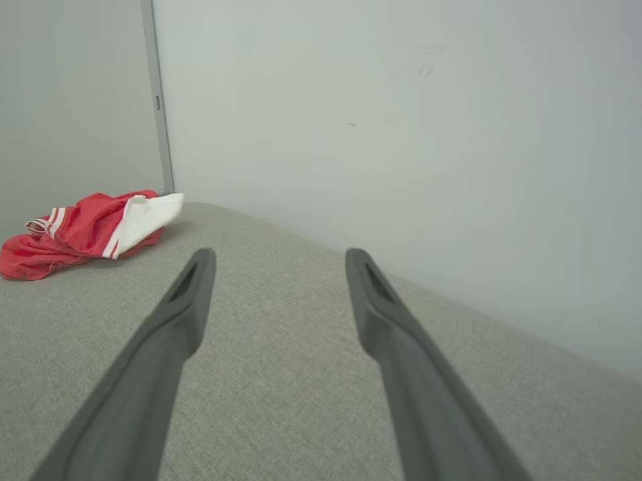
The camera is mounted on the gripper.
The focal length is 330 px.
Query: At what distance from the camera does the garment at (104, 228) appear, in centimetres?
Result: 44.3 centimetres.
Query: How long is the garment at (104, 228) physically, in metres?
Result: 0.253 metres.
